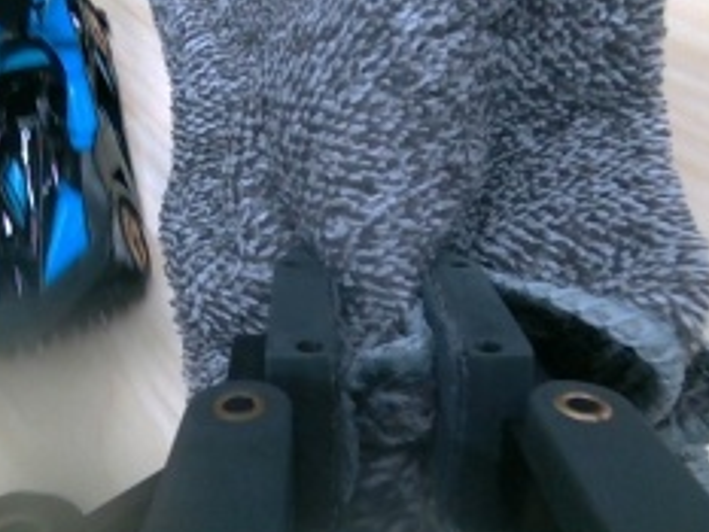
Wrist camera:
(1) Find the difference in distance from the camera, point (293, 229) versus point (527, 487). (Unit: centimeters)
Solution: 2.4
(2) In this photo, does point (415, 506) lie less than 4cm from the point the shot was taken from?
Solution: no
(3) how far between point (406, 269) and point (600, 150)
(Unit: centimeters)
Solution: 3.0
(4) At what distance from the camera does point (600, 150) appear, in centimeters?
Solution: 8.6
